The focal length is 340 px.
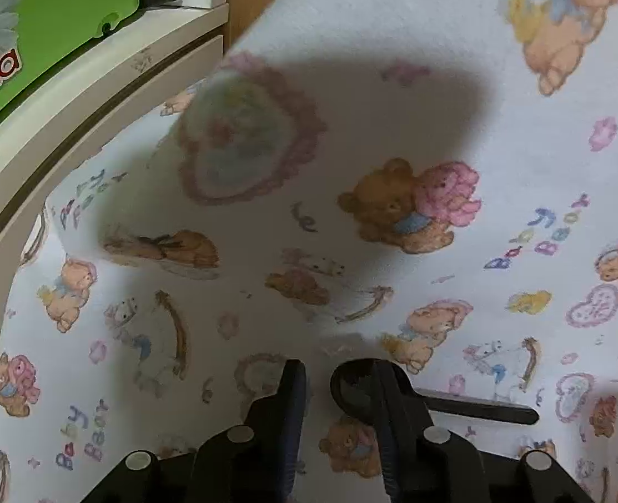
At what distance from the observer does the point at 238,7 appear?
0.957ft

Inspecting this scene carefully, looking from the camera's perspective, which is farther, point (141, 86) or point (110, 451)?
point (141, 86)

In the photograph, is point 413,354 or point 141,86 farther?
point 141,86

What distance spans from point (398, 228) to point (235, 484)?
0.070 m

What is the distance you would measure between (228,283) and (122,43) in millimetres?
261

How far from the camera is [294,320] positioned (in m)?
0.139

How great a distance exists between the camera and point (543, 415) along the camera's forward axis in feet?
0.445

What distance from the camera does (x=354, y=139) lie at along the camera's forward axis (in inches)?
2.38

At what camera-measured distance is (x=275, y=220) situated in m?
0.082

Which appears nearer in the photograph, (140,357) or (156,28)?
(140,357)

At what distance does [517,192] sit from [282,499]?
9.1cm

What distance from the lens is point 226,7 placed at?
0.289m

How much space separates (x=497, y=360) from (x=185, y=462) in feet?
0.456

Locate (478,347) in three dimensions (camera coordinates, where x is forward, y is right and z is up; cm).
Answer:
(13.5, 7.6, -4.2)

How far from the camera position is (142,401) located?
12.1 centimetres

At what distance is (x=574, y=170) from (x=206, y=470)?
112 mm

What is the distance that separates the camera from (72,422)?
0.357 feet

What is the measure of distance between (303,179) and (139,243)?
0.164 ft

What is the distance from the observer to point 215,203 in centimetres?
7.4

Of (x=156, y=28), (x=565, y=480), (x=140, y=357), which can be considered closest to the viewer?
(x=565, y=480)

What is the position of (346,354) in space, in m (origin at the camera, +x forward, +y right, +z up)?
(0.140, 0.016, -0.044)

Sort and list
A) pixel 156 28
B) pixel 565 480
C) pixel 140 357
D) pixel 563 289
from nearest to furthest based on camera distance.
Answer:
pixel 565 480 < pixel 563 289 < pixel 140 357 < pixel 156 28

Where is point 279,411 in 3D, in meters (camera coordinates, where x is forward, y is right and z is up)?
(0.083, -0.008, -0.042)
